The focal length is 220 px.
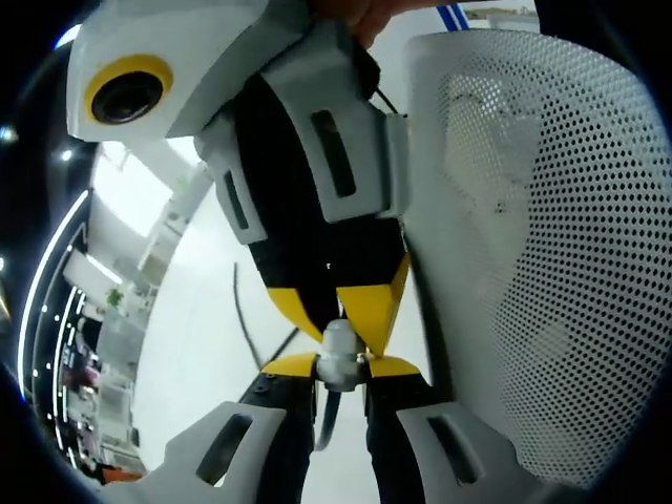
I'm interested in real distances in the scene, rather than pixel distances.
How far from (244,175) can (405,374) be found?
10.4 centimetres

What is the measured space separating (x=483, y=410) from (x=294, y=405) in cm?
18.8

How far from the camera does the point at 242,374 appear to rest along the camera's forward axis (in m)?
0.30

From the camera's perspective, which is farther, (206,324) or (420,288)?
(206,324)

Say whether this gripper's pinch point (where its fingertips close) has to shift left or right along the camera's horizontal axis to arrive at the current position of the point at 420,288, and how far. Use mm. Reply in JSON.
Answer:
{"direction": "right", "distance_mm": 88}

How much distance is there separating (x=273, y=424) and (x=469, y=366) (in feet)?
0.63

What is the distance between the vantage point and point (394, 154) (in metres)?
0.05

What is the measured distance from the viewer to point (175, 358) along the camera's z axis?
446mm

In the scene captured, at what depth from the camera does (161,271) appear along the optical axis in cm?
230.2

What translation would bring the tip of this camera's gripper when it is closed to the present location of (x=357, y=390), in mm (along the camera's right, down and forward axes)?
(16, 87, 93)

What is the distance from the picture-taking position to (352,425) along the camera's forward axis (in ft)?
0.61

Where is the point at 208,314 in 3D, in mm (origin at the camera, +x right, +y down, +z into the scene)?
(-314, 142, 454)

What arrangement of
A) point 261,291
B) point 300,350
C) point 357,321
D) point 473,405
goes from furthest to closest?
point 261,291
point 300,350
point 473,405
point 357,321

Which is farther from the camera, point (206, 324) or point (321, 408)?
point (206, 324)

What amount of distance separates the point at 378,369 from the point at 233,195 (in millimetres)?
97

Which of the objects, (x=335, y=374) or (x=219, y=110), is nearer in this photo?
(x=219, y=110)

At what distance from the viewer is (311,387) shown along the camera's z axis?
0.245 feet

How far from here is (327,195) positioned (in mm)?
62

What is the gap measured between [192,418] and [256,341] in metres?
0.28

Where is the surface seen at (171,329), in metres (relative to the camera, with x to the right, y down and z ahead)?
(-0.554, 0.244, 0.551)

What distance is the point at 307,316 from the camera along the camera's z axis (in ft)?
0.32

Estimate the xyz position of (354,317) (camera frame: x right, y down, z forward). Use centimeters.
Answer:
(0.6, 2.4, 8.4)

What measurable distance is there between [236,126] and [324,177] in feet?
0.15

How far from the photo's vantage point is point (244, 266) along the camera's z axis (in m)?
0.47

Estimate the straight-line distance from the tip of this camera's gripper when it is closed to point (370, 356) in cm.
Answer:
2.4

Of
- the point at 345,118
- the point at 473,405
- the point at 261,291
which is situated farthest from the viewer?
the point at 261,291

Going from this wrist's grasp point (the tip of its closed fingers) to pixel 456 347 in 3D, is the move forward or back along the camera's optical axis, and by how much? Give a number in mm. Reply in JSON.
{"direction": "forward", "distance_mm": 68}
